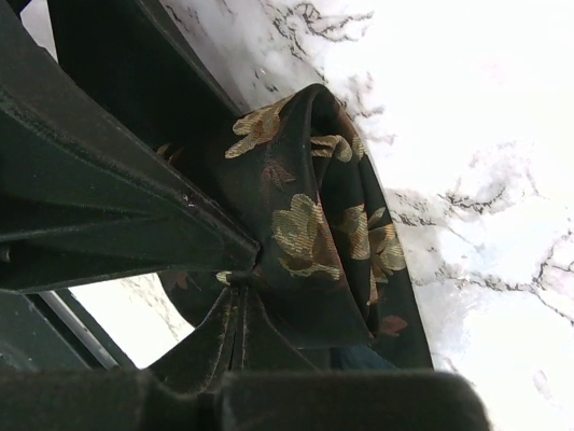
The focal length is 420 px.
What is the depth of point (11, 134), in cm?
9.6
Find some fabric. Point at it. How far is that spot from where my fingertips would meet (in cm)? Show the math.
Where the fingertips would meet: pixel (240, 297), depth ≈ 14.9 cm
Fabric: pixel (288, 168), depth ≈ 12.0 cm
Ahead = object depth - fingertip depth = 12.0 - 14.9 = -2.9 cm
Right of the fingertips ≈ 1.5 cm
Down from the fingertips ≈ -4.0 cm
Distance = √(ahead² + right² + down²) = √((-2.9)² + 1.5² + (-4.0)²) = 5.2 cm
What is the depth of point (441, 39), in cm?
13.9
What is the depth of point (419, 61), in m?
0.14
